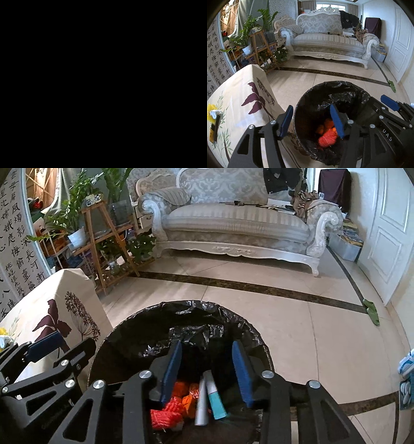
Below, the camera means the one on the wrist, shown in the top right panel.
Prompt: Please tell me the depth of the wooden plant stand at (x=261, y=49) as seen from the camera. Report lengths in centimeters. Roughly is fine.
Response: 89 cm.

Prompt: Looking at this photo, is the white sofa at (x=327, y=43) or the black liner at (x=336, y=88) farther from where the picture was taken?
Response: Probably the white sofa.

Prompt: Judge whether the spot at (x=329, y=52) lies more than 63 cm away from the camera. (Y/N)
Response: Y

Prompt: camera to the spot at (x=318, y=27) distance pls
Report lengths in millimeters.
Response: It's 1448 mm away.

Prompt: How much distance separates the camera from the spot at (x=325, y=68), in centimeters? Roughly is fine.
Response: 130 cm, roughly.

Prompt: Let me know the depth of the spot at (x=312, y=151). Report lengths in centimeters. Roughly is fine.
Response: It's roughly 13 cm from the lens.

